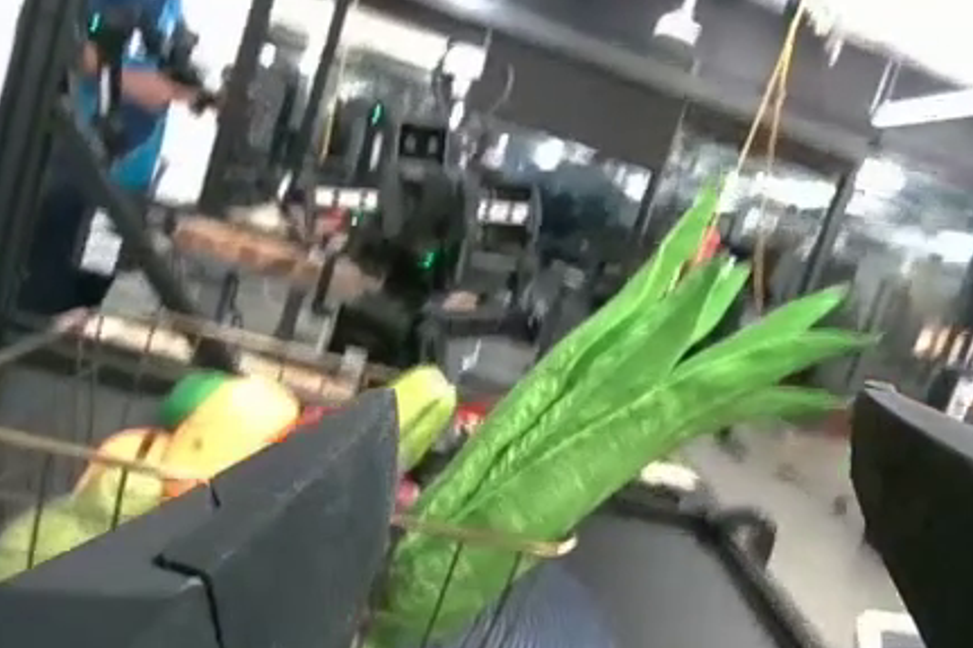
The along-axis distance from the fingertips to the stalk located at (617, 405) works out to 18.0 cm.
